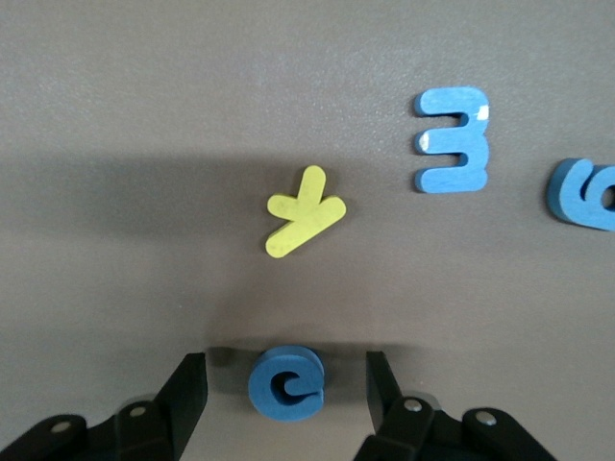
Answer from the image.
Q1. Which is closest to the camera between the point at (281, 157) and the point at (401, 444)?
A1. point at (401, 444)

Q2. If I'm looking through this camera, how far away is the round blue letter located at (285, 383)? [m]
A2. 0.150

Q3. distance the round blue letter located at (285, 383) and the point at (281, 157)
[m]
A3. 0.090

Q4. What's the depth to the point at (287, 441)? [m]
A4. 0.165

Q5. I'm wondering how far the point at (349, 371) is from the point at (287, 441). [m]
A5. 0.044

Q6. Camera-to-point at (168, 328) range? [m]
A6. 0.153

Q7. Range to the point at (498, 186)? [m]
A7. 0.140

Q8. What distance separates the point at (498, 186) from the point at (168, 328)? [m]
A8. 0.142

